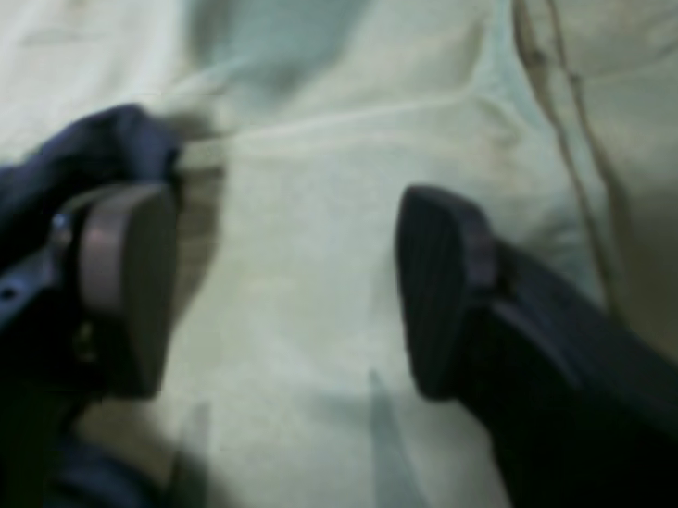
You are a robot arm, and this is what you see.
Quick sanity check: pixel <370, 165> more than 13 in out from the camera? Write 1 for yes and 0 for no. 0
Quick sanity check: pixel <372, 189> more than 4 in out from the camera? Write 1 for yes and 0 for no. 1
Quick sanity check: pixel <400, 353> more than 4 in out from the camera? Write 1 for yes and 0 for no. 1
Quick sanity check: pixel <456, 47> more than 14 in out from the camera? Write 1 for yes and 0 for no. 0
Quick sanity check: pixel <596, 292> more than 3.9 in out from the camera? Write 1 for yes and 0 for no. 1
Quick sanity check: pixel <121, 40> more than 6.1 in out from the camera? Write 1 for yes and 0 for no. 1
